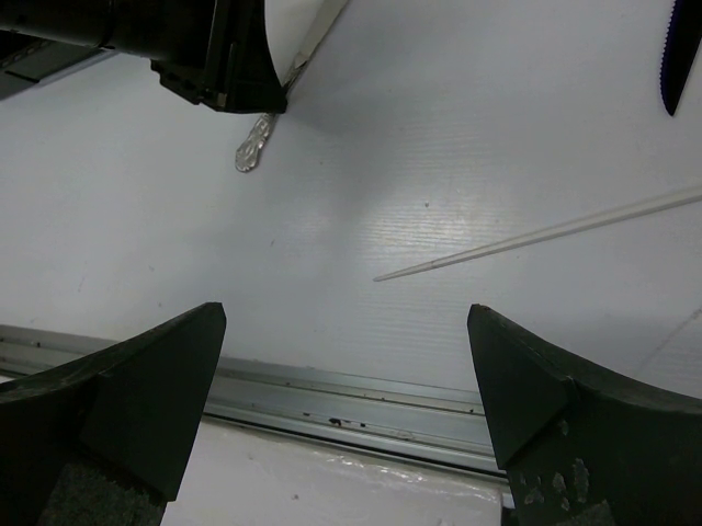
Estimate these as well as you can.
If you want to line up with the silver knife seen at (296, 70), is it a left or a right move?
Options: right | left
left
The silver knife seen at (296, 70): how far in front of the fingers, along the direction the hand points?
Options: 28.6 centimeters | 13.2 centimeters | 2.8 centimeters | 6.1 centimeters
28.6 centimeters
